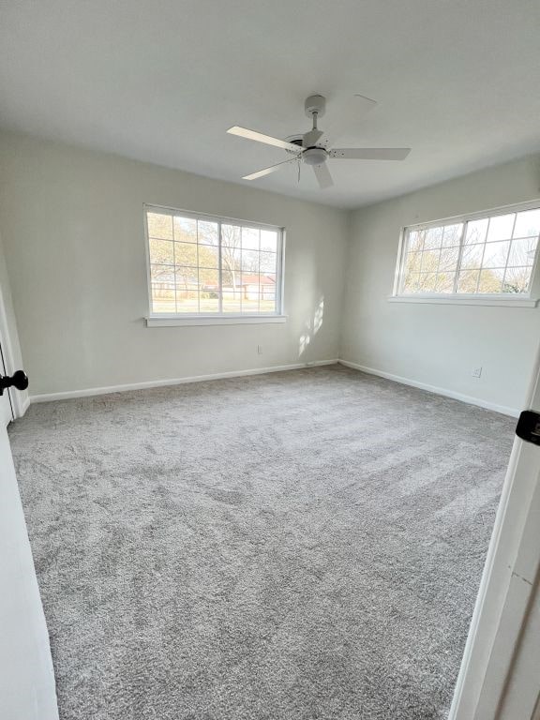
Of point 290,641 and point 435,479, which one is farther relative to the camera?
point 435,479

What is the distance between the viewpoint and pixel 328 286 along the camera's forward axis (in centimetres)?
482

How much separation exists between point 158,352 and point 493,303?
3.73 metres

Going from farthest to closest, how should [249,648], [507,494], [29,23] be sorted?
1. [29,23]
2. [249,648]
3. [507,494]

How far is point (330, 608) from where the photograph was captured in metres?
1.16

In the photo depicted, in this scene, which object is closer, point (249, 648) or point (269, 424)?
point (249, 648)

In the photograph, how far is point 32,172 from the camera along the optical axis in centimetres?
276

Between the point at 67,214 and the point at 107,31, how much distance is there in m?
1.79

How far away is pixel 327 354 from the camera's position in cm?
512

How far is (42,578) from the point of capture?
1236 mm

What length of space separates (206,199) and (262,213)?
0.76m

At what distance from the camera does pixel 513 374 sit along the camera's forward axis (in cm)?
307

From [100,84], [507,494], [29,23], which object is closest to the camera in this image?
[507,494]

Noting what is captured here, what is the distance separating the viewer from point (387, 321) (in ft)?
14.2

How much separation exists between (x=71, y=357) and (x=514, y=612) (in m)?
3.69

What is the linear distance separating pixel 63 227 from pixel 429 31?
3.19 m

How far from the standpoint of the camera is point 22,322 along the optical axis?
2914 millimetres

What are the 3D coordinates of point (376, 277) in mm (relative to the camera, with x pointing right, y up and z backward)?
(1559, 1202, -4430)

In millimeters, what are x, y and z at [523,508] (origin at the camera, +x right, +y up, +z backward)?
(437, -256, -521)

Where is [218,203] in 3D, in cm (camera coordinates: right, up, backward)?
(-62, 191, -370)

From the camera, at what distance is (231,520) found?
1.59 m

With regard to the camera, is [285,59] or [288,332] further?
[288,332]

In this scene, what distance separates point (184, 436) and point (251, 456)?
631 mm
